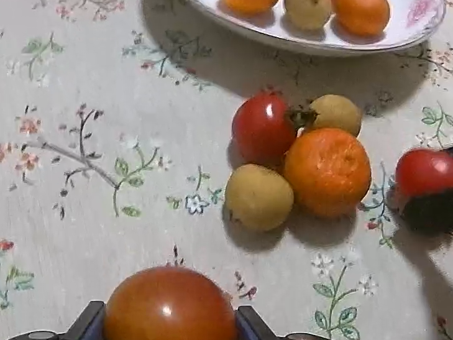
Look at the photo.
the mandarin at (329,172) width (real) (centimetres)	3.4
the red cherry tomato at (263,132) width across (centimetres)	2.5
